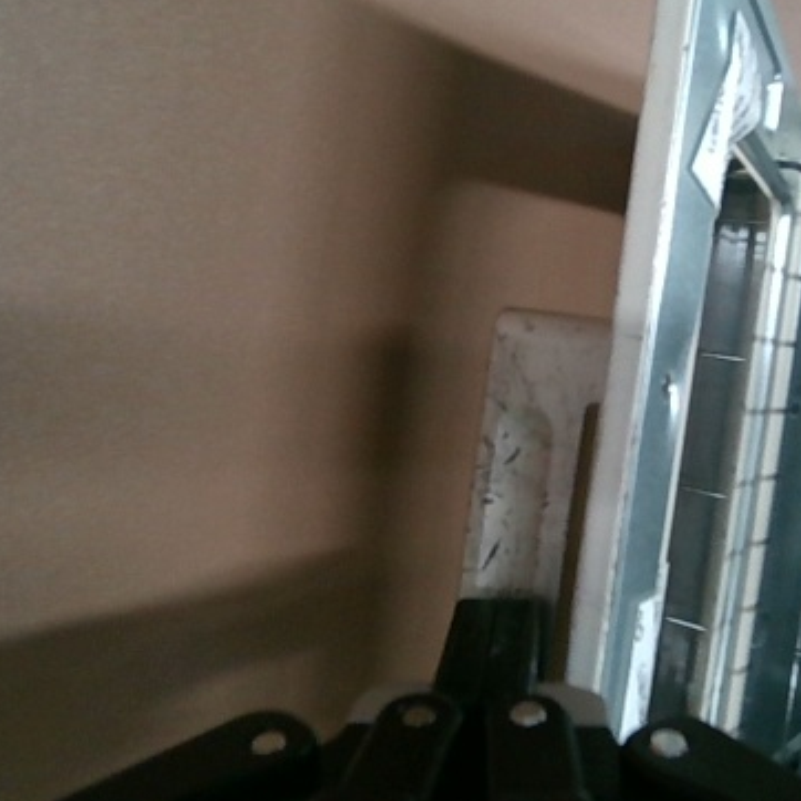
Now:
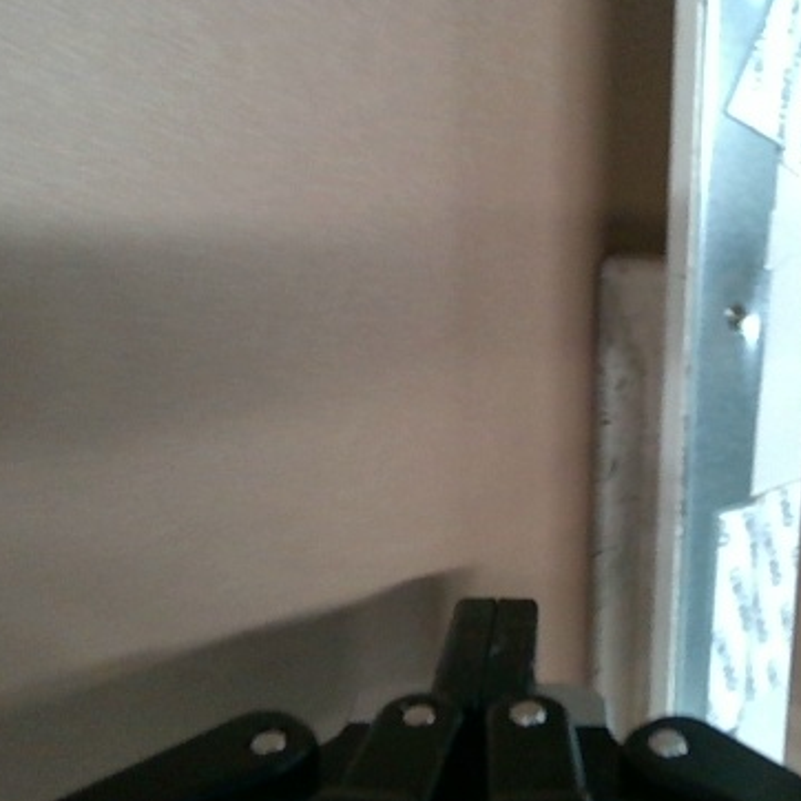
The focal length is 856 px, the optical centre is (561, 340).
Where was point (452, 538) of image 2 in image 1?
[140, 553]
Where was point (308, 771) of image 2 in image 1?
on the gripper
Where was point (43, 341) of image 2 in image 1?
out of view
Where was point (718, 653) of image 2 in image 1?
hidden
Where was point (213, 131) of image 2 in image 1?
out of view
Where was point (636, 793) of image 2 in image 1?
on the gripper
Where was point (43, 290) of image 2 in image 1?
out of view
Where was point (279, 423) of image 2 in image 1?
out of view
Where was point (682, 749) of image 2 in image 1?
on the gripper
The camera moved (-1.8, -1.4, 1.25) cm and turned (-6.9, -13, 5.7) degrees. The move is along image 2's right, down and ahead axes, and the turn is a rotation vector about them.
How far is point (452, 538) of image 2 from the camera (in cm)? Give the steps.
Same point in image 1: (140, 553)
Lens distortion: small
Corrected for the turn = (140, 553) rotated by (6.9, 13, -5.7) degrees = (382, 462)
Disparity in y = 462 − 538 = -76 px
Pixels from centre = 462 − 340 = 122 px
Depth = (focal length × move down − pixels from centre × move ahead) ÷ disparity = (856 × (-1.4) − 122 × 1.25) ÷ (-76) = (-1198.4 − 152.5) ÷ (-76) = -1350.9 ÷ (-76) = 17.8 cm
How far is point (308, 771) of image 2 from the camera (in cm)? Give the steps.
Same point in image 1: it moves with the camera, so can't triangulate
Depth by eye ≈ 10.2 cm
